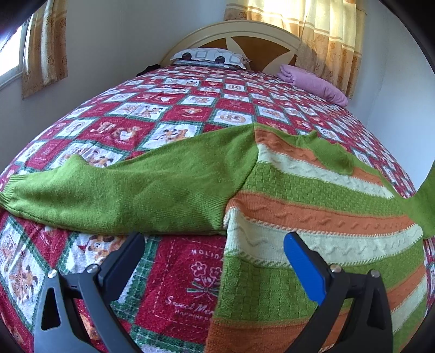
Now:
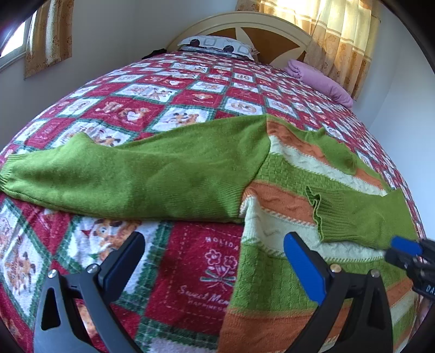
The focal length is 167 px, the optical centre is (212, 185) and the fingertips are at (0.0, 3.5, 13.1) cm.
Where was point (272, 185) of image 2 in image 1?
[259, 194]
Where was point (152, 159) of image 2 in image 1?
[139, 177]
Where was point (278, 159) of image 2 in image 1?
[266, 167]
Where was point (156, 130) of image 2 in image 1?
[146, 148]
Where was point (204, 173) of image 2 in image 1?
[188, 188]
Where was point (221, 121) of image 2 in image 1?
[208, 134]
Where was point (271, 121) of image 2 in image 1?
[259, 129]
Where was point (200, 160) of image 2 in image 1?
[186, 175]
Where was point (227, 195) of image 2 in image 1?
[211, 208]
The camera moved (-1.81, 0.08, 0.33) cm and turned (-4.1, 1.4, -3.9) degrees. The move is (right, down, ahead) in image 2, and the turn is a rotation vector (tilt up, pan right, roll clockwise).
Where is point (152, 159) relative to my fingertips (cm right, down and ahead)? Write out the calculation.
Match in image 1: (139, 177)
Lens distortion: too large to triangulate
Estimated depth ≈ 14.1 cm
Right of the camera ≈ -5.3 cm
Down from the camera ≈ -2.3 cm
Offset = (right, down, depth) - fingertips = (-5.3, -2.3, 14.1) - (0.0, 3.5, 13.1) = (-5.3, -5.8, 1.0) cm
Would closing now pinch that exact spot? no
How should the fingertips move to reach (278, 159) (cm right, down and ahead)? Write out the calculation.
Match in image 1: (266, 167)
Lens distortion: too large to triangulate
Estimated depth ≈ 19.2 cm
Right of the camera ≈ 8.1 cm
Down from the camera ≈ -3.1 cm
Offset = (right, down, depth) - fingertips = (8.1, -3.1, 19.2) - (0.0, 3.5, 13.1) = (8.1, -6.6, 6.1) cm
Would closing now pinch that exact spot? no
